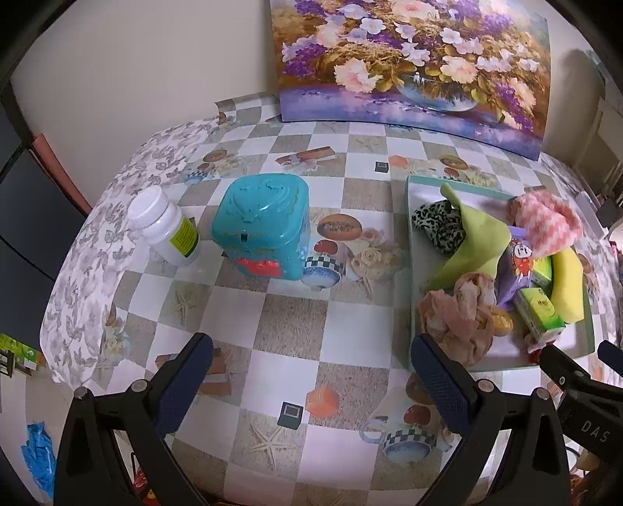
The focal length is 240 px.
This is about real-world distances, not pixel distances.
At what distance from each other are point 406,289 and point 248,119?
491 millimetres

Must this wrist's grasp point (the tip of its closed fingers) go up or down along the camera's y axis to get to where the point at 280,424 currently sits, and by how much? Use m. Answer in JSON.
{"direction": "down", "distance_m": 0.109}

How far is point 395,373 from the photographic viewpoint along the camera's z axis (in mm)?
195

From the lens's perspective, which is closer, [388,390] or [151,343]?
[388,390]

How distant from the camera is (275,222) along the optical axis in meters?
0.184

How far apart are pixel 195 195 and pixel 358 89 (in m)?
0.352

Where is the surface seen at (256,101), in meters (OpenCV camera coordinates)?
(-0.122, -0.376, 0.437)

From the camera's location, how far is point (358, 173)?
323 millimetres

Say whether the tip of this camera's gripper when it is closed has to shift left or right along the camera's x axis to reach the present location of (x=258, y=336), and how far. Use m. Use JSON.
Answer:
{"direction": "left", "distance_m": 0.052}

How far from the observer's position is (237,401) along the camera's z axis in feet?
0.647

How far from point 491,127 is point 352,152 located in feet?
1.048

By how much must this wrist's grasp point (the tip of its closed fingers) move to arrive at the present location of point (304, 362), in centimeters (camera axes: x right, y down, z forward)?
(-0.5, 5.4, 8.0)

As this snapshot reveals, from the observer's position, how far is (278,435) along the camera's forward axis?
0.178m

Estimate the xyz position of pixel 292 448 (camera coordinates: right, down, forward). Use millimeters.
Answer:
(-17, 164, 171)

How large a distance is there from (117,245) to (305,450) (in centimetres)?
43.1

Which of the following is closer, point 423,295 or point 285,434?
point 285,434

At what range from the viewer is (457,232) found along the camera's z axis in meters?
0.213

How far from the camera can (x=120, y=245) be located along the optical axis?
12.80 inches

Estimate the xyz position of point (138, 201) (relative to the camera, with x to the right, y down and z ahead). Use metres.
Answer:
(-0.189, -0.073, 0.206)

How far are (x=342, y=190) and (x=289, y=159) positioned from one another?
4.55 inches

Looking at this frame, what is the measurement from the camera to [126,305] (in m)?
0.263

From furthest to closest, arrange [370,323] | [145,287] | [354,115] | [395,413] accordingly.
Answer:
[354,115] → [145,287] → [370,323] → [395,413]

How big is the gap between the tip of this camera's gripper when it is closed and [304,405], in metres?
0.109

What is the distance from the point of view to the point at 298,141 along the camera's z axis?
0.383m

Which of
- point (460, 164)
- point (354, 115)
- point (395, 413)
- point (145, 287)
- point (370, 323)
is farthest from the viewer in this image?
point (354, 115)

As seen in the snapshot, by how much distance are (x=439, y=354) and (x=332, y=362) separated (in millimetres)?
138

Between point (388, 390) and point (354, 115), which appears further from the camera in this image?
point (354, 115)
